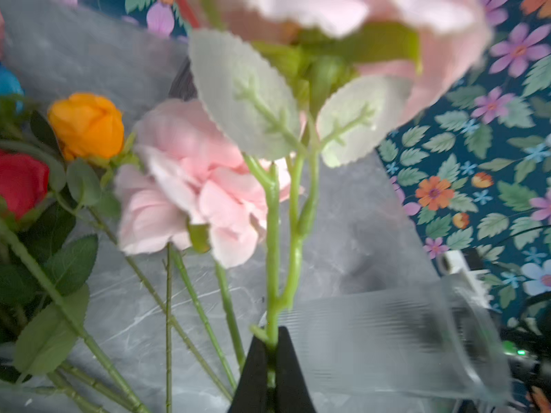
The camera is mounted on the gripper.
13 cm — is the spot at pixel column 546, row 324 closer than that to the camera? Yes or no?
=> No.
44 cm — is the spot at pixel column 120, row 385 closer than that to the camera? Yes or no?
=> Yes.
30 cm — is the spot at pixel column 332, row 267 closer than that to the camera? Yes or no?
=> No.
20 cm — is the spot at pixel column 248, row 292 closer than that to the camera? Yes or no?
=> No.
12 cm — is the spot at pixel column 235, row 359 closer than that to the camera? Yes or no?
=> No.
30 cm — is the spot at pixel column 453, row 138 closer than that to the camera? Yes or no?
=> No.
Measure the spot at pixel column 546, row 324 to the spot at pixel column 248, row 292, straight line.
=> 35.7 cm.
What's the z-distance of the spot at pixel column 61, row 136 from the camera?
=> 20.3 cm.
